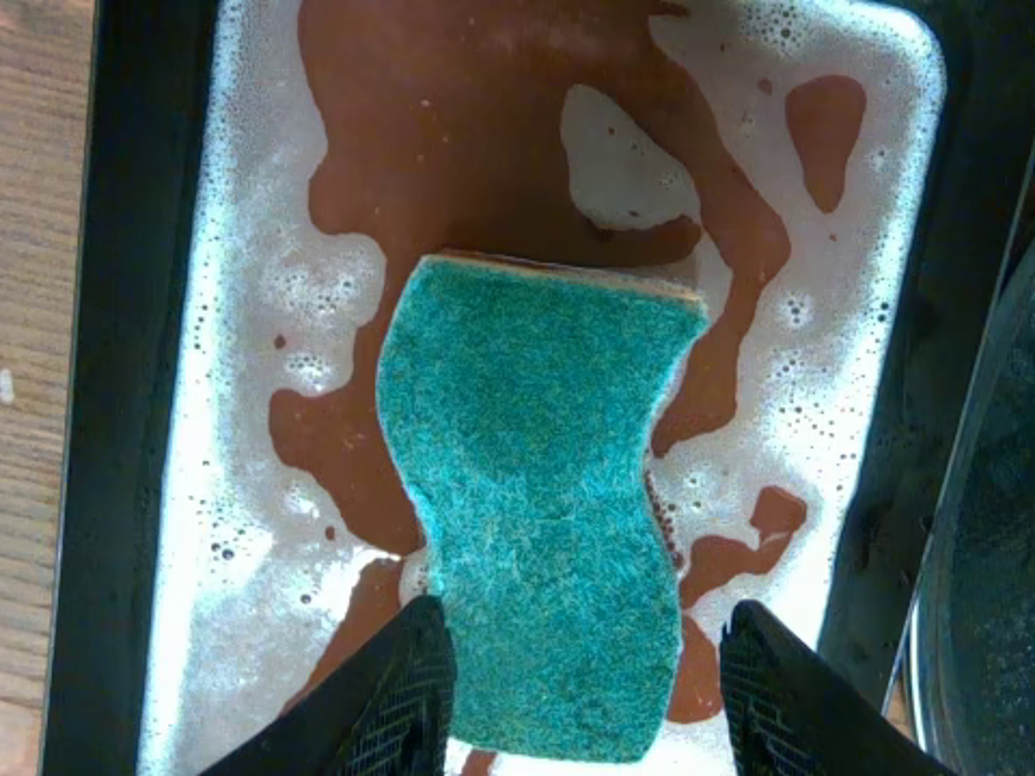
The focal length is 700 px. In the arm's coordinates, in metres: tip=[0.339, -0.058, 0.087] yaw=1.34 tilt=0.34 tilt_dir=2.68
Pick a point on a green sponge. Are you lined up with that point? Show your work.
Green sponge: at (531, 354)
Going straight down, the gripper lands at: (562, 499)
Error right in the image ≈ -0.007 m
Error up in the image ≈ 0.033 m
Image right, in the arm's axes = (cos(yaw), sin(yaw)) = (cos(1.34), sin(1.34)) = (0.229, 0.973)
Image up, in the arm's axes = (-sin(yaw), cos(yaw)) = (-0.973, 0.229)
Move = error right × image right + error up × image up = -0.007 × (0.229, 0.973) + 0.033 × (-0.973, 0.229) = (-0.034, 0.001) m
Goal = tip + move = (0.339, -0.058) + (-0.034, 0.001) = (0.305, -0.057) m
Distance to move = √((-0.034)² + 0.001²) = 0.034 m
Lined up (within 0.02 m)? 0.034 ≥ 0.02, so no
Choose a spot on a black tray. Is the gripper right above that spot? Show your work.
Black tray: at (154, 35)
Going straight down, the gripper lands at: (562, 499)
Error right in the image ≈ -0.092 m
Error up in the image ≈ 0.104 m
Image right, in the arm's axes = (cos(yaw), sin(yaw)) = (cos(1.34), sin(1.34)) = (0.229, 0.973)
Image up, in the arm's axes = (-sin(yaw), cos(yaw)) = (-0.973, 0.229)
Move = error right × image right + error up × image up = -0.092 × (0.229, 0.973) + 0.104 × (-0.973, 0.229) = (-0.122, -0.066) m
Goal = tip + move = (0.339, -0.058) + (-0.122, -0.066) = (0.217, -0.124) m
Distance to move = √((-0.122)² + (-0.066)²) = 0.139 m
Lined up (within 0.02 m)? 0.139 ≥ 0.02, so no
